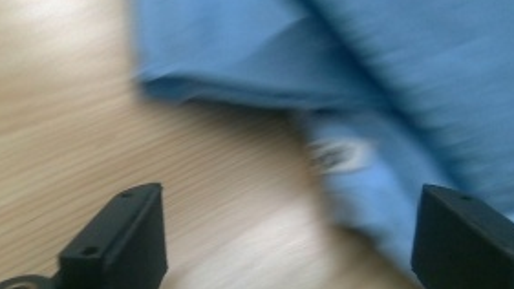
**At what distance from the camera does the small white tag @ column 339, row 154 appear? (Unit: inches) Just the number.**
5.7

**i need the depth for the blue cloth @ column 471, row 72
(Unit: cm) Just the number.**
14.2

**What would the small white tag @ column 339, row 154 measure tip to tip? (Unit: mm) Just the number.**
22

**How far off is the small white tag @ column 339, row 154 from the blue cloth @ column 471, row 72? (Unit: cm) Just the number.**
5.6

